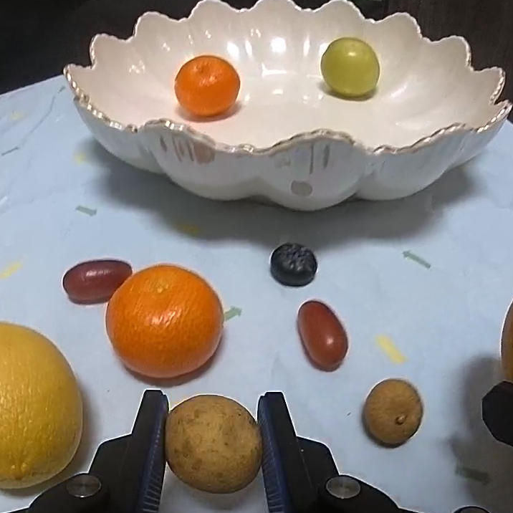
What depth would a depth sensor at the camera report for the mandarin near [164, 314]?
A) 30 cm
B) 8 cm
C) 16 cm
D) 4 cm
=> C) 16 cm
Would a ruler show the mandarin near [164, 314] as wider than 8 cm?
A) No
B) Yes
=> A) No
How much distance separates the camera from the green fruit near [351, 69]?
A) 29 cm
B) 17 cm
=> A) 29 cm
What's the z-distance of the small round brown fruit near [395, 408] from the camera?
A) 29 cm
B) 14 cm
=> B) 14 cm
